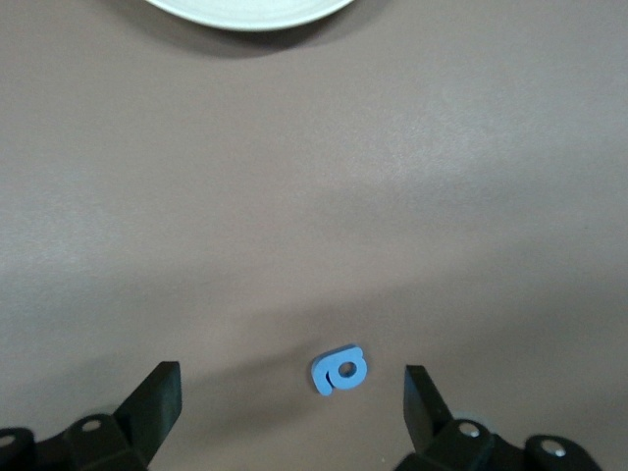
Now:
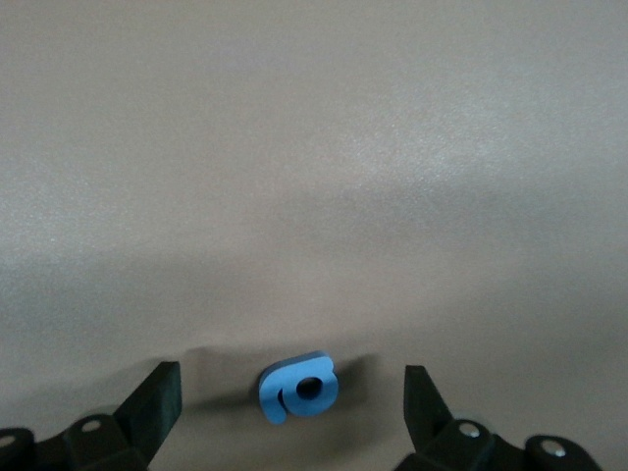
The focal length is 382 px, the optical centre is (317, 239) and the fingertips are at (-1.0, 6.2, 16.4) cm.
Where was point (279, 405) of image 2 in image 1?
[327, 383]
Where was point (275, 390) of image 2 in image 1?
[323, 372]
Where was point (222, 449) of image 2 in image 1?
[289, 415]
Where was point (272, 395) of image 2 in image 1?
[321, 376]
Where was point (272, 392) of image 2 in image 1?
[321, 373]
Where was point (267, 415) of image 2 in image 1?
[319, 390]
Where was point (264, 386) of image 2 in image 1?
[315, 370]
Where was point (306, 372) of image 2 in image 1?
[344, 359]
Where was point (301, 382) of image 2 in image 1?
[341, 366]
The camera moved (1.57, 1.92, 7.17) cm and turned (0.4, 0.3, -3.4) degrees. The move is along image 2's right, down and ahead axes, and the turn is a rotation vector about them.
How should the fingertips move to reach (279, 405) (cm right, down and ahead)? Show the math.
Match in image 1: (327, 383)
Lens distortion: small
With the camera's turn undone = (327, 383) rotated by (-0.4, -0.3, 3.4) degrees = (316, 386)
Parallax in x = 316 - 279 = 37 px
Pixels from centre = 316 - 317 = -1 px
Depth = (focal length · move right - pixels from centre · move ahead) / parallax = (382 · 1.57 - (-1) · 7.17) / 37 = (599.74 - (-7.17)) / 37 = 606.91 / 37 = 16.4 cm
Right of the camera = (x - centre x) · depth / focal length = (279 - 317) · 16.4 / 382 = -1.6 cm
Down from the camera = (y - centre y) · depth / focal length = (405 - 239) · 16.4 / 382 = 7.1 cm
From the fingertips = (right, down, depth) - fingertips = (-1.6, 7.1, 16.4) - (-1.0, 6.2, 16.4) = (-0.6, 0.9, 0.0) cm
Between the fingers? yes
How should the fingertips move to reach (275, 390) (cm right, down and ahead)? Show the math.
Match in image 1: (323, 372)
Lens distortion: small
With the camera's turn undone = (323, 372) rotated by (-0.4, -0.3, 3.4) degrees = (313, 375)
Parallax in x = 313 - 275 = 38 px
Pixels from centre = 313 - 317 = -4 px
Depth = (focal length · move right - pixels from centre · move ahead) / parallax = (382 · 1.57 - (-4) · 7.17) / 38 = (599.74 - (-28.68)) / 38 = 628.42 / 38 = 16.5 cm
Right of the camera = (x - centre x) · depth / focal length = (275 - 317) · 16.5 / 382 = -1.8 cm
Down from the camera = (y - centre y) · depth / focal length = (390 - 239) · 16.5 / 382 = 6.5 cm
From the fingertips = (right, down, depth) - fingertips = (-1.8, 6.5, 16.5) - (-1.0, 6.2, 16.4) = (-0.8, 0.3, 0.1) cm
Between the fingers? yes
